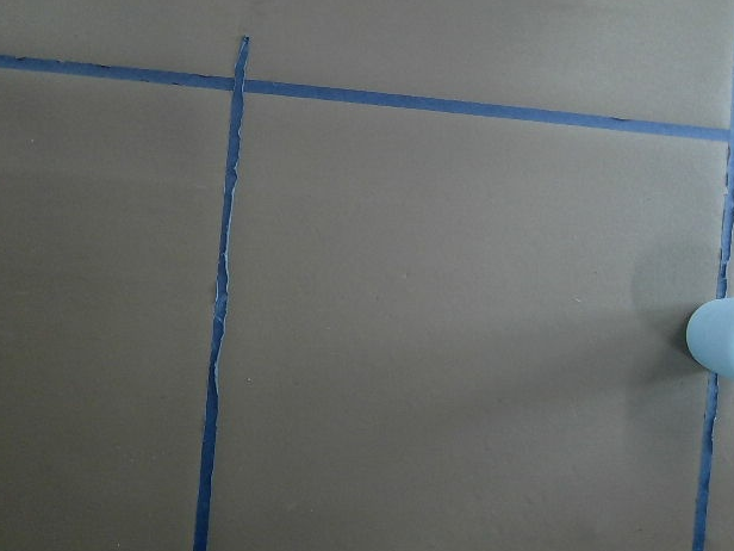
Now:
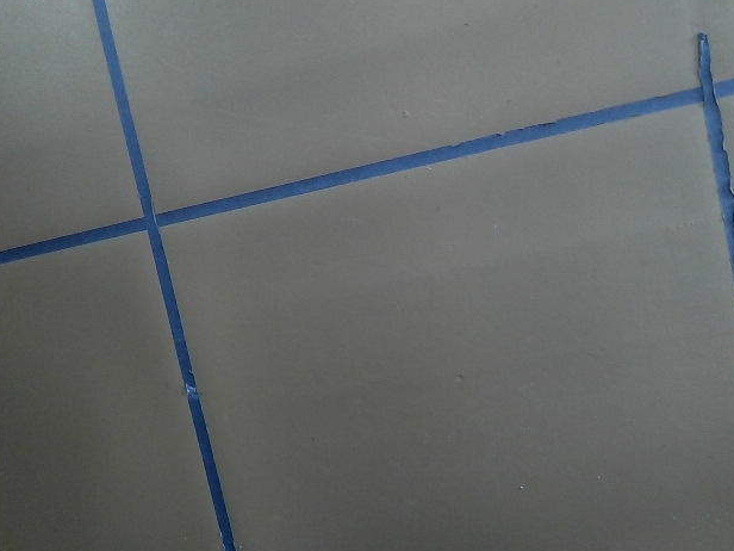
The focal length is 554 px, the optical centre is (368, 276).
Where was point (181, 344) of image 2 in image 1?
out of view
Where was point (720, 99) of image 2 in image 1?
[246, 93]
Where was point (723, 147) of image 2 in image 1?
[238, 133]
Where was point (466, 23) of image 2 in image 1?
out of view
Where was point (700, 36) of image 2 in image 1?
[243, 38]
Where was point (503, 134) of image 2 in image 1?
[62, 62]
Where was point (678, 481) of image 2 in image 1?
[130, 412]
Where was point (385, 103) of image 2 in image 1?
out of view
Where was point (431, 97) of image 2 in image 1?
[9, 9]
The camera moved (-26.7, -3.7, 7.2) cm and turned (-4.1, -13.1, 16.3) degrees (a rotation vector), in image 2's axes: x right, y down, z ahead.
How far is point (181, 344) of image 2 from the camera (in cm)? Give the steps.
Match in image 1: out of view, so can't triangulate
Depth ≈ 43.3 cm
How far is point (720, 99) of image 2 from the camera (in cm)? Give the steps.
Match in image 1: (246, 93)
Lens distortion: small
Corrected for the turn = (246, 93) rotated by (4.1, 13.1, -16.3) degrees = (320, 79)
Parallax in x = 320 - 720 = -400 px
Pixels from centre = 320 - 368 = -48 px
Depth = (focal length × move right - pixels from centre × move ahead) / parallax = (554 × (-26.7) - (-48) × 7.2) / (-400) = (-14791.8 - (-345.6)) / (-400) = -14446.2 / (-400) = 36.1 cm
